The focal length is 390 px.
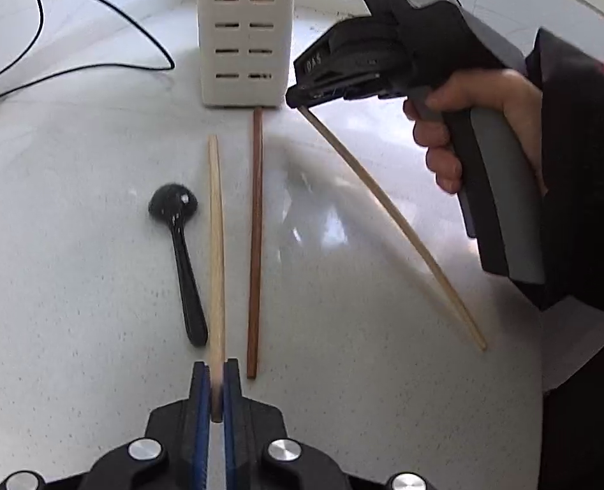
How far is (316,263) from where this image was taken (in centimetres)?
23.4

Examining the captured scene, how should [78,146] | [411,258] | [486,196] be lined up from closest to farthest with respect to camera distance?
[486,196], [411,258], [78,146]

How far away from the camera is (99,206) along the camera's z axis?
24.3cm

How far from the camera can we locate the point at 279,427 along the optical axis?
8.7 centimetres

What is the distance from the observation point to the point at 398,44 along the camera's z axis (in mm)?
185

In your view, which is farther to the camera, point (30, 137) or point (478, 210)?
point (30, 137)

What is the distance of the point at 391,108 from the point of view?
39.8 cm

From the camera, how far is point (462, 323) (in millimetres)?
221

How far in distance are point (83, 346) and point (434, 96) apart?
0.225 metres

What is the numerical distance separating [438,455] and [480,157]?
148mm

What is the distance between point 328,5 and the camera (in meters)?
0.709

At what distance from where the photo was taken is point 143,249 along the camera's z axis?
0.222 metres

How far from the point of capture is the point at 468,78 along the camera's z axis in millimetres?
177

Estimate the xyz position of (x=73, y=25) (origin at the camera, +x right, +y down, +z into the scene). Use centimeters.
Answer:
(-31.1, -33.6, 43.8)

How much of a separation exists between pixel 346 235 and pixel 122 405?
16.8 centimetres

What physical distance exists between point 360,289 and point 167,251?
0.380ft

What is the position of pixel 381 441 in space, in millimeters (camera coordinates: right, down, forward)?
(41, 91, 167)

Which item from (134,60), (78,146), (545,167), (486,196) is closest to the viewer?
(545,167)

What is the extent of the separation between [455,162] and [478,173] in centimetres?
1.6

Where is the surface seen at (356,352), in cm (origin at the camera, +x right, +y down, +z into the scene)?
(3.0, 5.5, 19.8)

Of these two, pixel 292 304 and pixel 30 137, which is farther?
pixel 30 137

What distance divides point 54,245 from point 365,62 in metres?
0.219

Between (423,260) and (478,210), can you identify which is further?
(423,260)
